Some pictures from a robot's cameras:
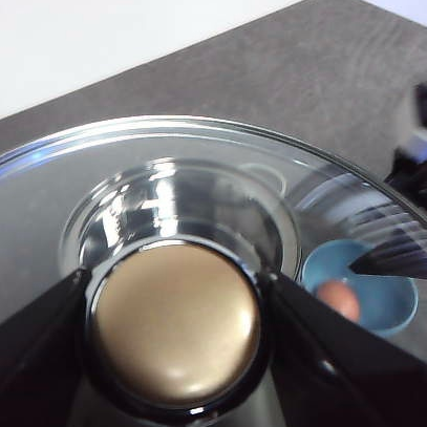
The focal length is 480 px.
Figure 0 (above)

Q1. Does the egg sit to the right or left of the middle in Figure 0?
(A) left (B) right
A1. B

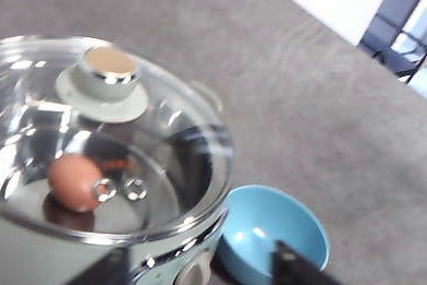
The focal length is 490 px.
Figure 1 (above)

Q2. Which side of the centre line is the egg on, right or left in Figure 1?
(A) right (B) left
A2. B

